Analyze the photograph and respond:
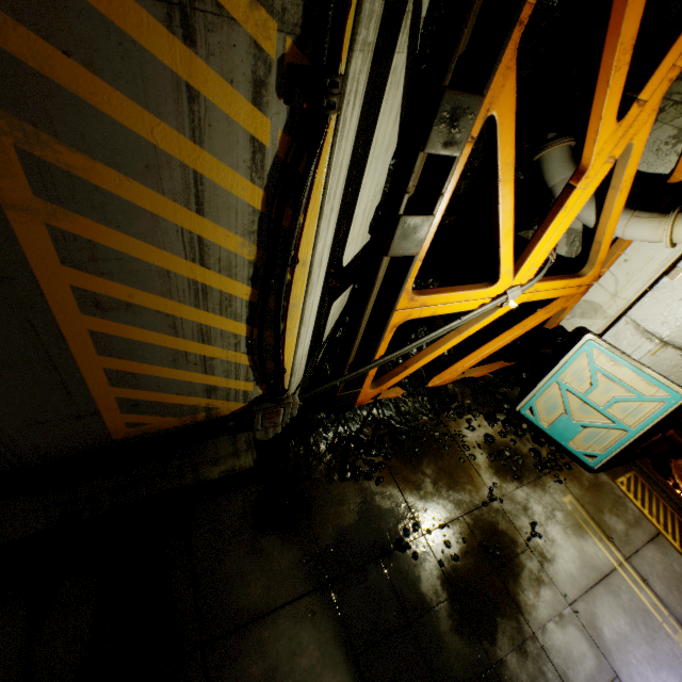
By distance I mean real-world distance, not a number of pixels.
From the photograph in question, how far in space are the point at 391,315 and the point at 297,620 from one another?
12.4 feet

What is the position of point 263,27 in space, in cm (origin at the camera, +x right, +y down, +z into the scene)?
(-45, -182, 198)

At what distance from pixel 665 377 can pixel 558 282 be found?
7.22ft

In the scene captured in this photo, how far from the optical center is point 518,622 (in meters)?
4.41

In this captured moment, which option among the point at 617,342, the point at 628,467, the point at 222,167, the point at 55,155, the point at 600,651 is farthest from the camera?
the point at 628,467

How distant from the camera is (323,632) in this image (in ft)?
12.9

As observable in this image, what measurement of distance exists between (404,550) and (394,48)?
574 centimetres

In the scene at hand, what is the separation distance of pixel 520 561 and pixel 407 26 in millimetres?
6662

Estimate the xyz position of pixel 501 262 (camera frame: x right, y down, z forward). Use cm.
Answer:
(221, -108, 471)

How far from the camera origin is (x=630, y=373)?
5641 millimetres

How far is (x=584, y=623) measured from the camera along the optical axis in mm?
4570

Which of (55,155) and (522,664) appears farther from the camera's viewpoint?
(522,664)

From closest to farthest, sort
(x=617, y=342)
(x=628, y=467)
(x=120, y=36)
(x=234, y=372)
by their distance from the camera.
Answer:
(x=120, y=36) < (x=234, y=372) < (x=617, y=342) < (x=628, y=467)

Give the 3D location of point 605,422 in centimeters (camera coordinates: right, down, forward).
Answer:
(464, 143, 597)

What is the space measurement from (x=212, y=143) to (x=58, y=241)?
125cm

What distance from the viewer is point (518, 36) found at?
2.63 m

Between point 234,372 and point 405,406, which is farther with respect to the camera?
point 405,406

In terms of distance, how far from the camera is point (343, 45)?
2.12m

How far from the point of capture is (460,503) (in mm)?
5395

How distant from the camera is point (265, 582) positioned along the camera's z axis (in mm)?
4141

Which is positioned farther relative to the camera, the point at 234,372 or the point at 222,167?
the point at 234,372

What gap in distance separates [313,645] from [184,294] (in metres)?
4.06

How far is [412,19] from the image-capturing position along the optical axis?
3.18 m
